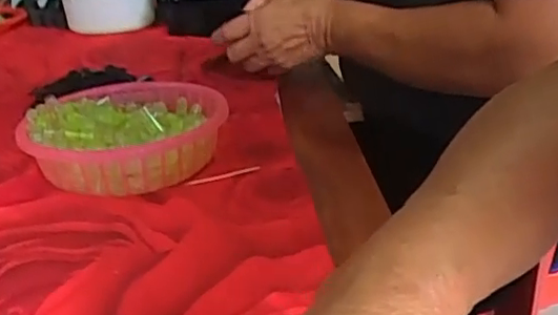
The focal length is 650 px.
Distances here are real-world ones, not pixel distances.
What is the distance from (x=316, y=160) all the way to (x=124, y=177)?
17.0 centimetres

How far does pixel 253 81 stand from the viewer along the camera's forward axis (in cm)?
75.9

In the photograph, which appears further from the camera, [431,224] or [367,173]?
[367,173]

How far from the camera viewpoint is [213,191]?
0.509m

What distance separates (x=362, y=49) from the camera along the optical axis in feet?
2.151

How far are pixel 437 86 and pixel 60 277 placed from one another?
36.3cm

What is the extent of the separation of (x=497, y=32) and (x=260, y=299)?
0.989 feet

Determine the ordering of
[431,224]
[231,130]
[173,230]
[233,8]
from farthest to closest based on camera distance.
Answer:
1. [233,8]
2. [231,130]
3. [173,230]
4. [431,224]

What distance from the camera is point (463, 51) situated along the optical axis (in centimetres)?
55.2

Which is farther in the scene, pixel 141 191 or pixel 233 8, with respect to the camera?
pixel 233 8

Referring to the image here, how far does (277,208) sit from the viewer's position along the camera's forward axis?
0.475m

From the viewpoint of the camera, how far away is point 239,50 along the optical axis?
28.16 inches

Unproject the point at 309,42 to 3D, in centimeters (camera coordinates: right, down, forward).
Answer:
(3.2, -12.1, 68.9)

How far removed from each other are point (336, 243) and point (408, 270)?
0.792 feet

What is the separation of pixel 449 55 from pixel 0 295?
0.396m

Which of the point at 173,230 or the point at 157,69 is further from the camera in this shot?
the point at 157,69

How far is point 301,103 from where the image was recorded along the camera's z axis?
0.705 meters

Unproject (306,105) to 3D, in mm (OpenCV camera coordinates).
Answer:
(29, -55, 698)

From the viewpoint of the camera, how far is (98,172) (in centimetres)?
48.6

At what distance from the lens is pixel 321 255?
41.2 cm

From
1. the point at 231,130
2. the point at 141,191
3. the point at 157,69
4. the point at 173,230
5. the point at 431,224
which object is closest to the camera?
the point at 431,224

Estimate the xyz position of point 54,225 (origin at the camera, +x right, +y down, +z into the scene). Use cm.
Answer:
(-16.1, 4.9, 46.6)

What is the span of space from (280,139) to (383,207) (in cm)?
15.2
